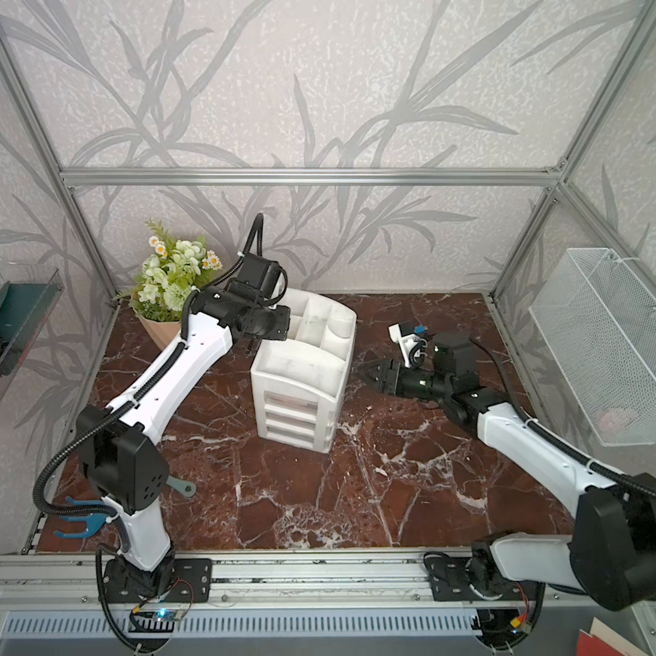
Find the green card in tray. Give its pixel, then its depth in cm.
(21, 308), 77.5 cm
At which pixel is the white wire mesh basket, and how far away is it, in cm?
(646, 367), 61.9 cm
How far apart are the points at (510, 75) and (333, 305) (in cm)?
58.8
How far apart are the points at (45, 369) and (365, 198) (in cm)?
88.7
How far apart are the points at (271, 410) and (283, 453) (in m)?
0.14
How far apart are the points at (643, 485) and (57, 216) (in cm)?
118.6
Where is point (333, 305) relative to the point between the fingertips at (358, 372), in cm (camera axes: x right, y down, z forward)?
-4.7, -13.9, 4.9
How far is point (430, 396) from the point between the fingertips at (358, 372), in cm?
15.5
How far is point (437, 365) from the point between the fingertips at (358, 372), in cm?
17.8
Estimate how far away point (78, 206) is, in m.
1.02
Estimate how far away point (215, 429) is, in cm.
95.1
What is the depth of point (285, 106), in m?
0.86
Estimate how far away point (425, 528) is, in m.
0.82
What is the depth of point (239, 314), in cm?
57.4
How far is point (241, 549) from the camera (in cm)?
79.1
